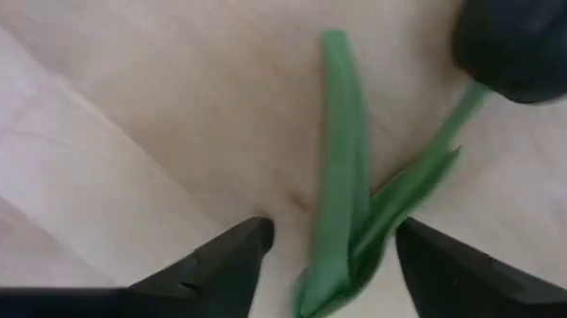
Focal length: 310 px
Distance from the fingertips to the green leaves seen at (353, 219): 1.7 centimeters.
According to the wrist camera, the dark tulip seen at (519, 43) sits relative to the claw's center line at 5.9 centimeters up.
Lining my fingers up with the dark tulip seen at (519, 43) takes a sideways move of 4.0 centimeters right.
